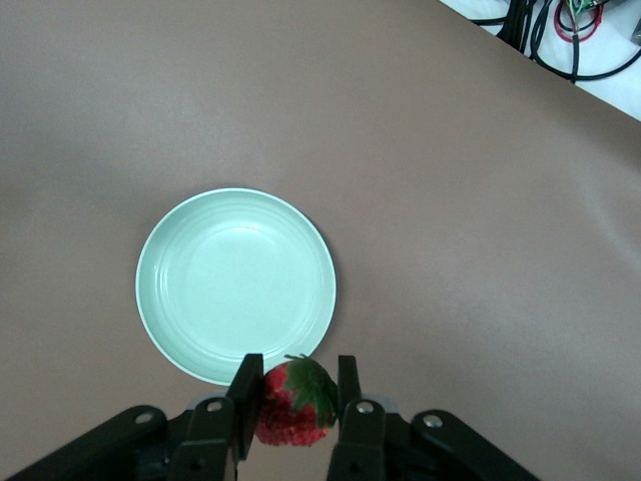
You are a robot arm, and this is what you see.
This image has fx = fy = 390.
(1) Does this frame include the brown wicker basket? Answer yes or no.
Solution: No
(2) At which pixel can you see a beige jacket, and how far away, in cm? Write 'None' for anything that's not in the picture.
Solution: None
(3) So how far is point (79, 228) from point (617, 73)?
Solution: 58.8cm
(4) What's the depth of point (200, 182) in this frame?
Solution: 40.2cm
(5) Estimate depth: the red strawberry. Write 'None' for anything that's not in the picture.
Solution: 13.4cm
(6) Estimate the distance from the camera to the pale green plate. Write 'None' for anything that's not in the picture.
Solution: 40.3cm
